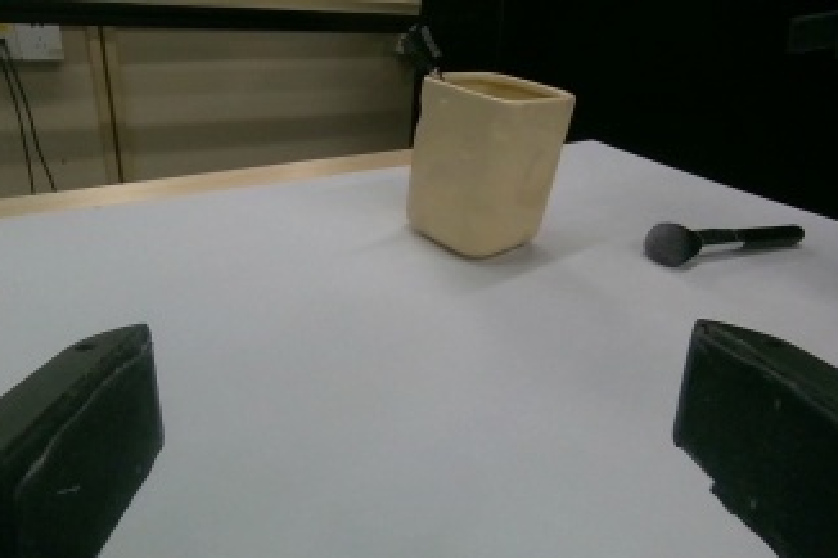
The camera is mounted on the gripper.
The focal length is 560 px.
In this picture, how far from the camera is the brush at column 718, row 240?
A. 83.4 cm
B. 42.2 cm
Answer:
B. 42.2 cm
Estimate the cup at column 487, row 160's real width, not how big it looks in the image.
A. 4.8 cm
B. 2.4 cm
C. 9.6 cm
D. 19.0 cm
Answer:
C. 9.6 cm
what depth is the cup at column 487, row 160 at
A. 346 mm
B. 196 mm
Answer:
A. 346 mm
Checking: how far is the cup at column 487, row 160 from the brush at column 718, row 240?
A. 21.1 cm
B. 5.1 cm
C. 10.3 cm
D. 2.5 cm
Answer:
A. 21.1 cm
